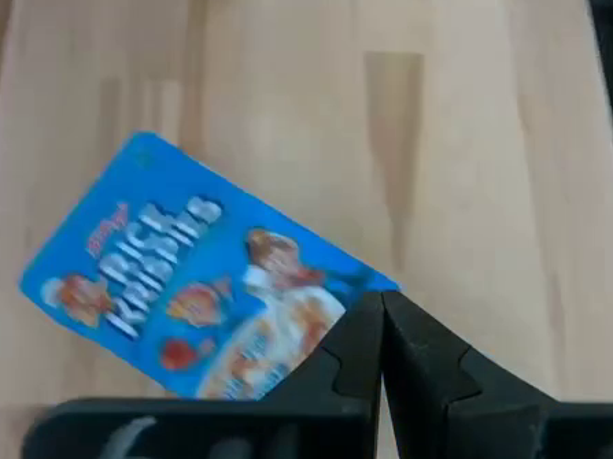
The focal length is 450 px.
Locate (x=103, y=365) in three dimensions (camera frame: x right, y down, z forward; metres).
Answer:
(-0.088, 0.060, 0.201)

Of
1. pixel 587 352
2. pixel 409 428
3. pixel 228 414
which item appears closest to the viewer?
pixel 228 414

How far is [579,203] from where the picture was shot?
222mm

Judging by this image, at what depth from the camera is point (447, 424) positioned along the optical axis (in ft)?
0.19

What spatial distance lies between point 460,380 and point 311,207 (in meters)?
0.16

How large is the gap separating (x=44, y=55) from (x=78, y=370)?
0.16 meters

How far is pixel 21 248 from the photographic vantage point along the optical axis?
0.700 feet

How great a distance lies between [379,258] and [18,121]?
0.19 m

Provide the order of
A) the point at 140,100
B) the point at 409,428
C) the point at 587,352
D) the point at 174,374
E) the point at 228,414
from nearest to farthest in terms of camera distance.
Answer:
the point at 228,414
the point at 409,428
the point at 174,374
the point at 587,352
the point at 140,100

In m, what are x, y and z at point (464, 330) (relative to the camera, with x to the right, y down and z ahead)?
(0.075, 0.048, 0.205)

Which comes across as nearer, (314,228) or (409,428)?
(409,428)

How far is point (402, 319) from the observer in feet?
0.28

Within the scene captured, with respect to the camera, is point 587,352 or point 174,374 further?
point 587,352

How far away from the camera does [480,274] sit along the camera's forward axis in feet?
0.69

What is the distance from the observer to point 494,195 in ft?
0.73

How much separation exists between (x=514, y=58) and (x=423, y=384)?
9.27 inches

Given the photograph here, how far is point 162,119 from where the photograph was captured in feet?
0.76

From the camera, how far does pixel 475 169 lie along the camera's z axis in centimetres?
22.6

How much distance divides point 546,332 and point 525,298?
0.74 inches

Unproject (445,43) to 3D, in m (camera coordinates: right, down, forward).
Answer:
(0.078, -0.105, 0.244)

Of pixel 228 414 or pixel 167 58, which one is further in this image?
pixel 167 58

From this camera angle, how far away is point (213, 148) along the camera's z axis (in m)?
0.23

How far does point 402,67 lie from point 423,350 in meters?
0.20
